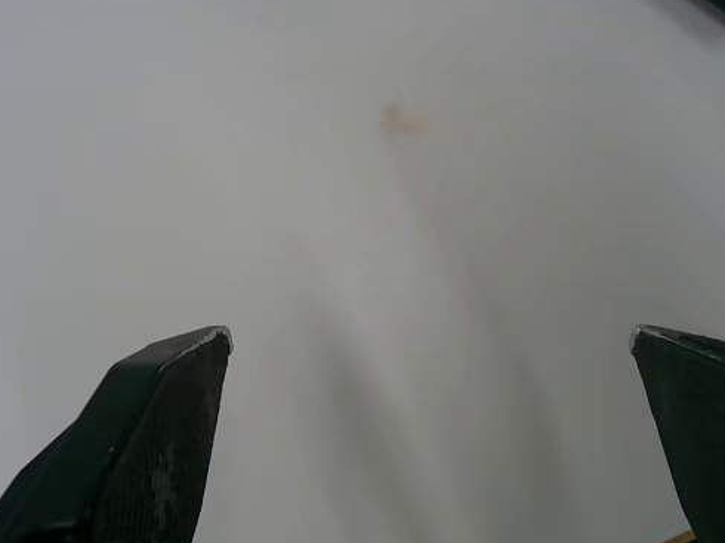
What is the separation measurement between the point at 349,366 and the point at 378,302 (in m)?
0.017

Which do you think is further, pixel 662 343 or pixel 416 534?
pixel 416 534

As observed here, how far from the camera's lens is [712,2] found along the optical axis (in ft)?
0.447

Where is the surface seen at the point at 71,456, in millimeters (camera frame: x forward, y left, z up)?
(61, 31, -20)

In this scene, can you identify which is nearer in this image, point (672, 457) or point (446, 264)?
point (672, 457)

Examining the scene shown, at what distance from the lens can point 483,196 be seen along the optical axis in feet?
0.480

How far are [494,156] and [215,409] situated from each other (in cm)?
9.3

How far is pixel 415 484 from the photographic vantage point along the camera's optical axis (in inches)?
5.52

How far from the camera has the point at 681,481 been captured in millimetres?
82

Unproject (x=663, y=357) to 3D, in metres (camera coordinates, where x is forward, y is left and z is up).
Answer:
(0.088, -0.047, -0.013)

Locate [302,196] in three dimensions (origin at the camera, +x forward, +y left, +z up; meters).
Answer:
(0.154, 0.016, 0.020)

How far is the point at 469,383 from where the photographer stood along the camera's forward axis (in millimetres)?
141

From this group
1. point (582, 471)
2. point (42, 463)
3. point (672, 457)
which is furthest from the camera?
point (582, 471)

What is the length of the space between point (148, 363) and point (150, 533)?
2.1 cm

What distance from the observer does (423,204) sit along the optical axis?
149mm

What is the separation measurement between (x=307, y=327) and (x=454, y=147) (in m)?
0.060

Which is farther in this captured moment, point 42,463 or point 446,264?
point 446,264

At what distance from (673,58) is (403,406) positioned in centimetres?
10.9

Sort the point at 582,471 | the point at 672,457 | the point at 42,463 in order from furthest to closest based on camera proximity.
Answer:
the point at 582,471 → the point at 672,457 → the point at 42,463

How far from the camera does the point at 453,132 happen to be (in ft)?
0.492

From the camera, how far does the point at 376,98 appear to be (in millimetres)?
155

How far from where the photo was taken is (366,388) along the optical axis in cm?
14.4

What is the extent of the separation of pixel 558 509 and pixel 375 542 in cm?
4.5
